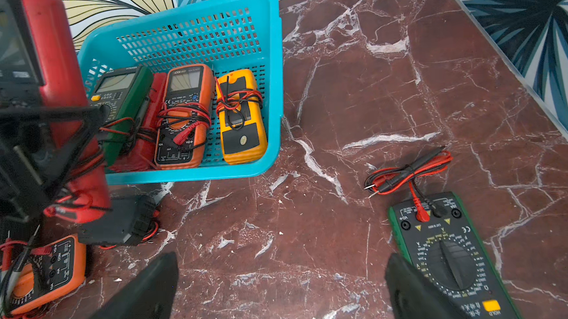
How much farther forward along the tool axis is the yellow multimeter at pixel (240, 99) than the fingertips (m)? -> Estimated 0.270 m.
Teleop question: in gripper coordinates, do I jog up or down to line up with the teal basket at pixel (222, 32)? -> It's up.
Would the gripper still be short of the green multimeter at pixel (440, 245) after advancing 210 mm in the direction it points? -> No.
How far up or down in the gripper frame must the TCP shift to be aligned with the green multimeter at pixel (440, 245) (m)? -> Go 0.119 m down.
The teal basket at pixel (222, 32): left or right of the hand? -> Hmm, left.
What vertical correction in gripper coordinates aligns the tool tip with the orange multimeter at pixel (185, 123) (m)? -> Go 0.051 m down.
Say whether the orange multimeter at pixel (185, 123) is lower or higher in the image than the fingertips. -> In the image, the orange multimeter at pixel (185, 123) appears higher than the fingertips.
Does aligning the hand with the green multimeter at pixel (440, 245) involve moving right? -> Yes.
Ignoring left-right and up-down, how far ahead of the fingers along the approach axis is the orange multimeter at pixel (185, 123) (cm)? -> Approx. 26.2 cm.
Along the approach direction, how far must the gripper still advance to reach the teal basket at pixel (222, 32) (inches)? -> 14.0 in forward.
